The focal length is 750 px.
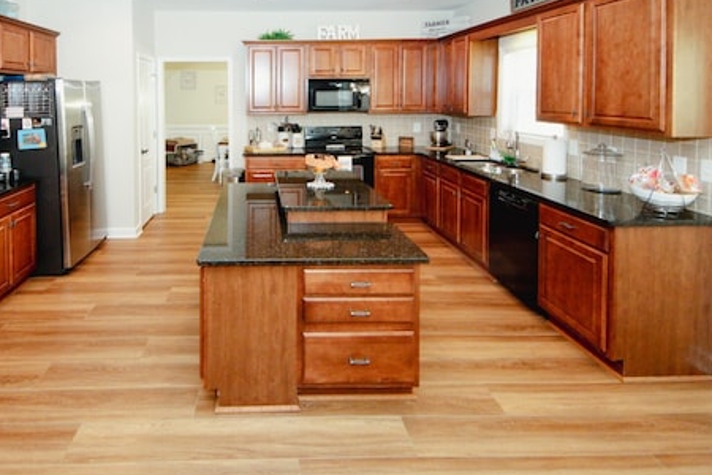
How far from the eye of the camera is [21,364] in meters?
4.14

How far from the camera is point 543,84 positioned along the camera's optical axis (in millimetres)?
5627

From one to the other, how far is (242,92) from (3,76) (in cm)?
364

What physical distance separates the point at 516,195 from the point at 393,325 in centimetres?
237

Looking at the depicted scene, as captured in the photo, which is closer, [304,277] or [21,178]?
[304,277]

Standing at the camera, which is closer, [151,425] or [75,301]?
[151,425]

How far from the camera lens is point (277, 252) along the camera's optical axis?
3.46m

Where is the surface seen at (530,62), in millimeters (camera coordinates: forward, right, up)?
(7251, 1663, 1673)

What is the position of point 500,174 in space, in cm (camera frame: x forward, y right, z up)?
(641, 122, 53)

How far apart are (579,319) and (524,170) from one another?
101 inches

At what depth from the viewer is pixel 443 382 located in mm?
4039

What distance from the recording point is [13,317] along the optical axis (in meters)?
5.04

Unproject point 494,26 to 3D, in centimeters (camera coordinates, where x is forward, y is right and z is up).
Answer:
(692, 126, 194)

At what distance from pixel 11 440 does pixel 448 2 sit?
22.8ft

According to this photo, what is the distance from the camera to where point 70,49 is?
7.74 metres

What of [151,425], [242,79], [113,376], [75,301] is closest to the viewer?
[151,425]

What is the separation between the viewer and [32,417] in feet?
11.3

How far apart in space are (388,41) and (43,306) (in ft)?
17.7

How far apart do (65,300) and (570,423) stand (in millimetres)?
3755

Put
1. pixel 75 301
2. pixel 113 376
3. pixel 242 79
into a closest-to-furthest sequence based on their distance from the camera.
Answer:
pixel 113 376, pixel 75 301, pixel 242 79

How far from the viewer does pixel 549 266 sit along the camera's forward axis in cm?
500

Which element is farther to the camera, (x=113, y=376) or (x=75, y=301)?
(x=75, y=301)

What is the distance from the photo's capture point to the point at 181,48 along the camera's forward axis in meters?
9.16
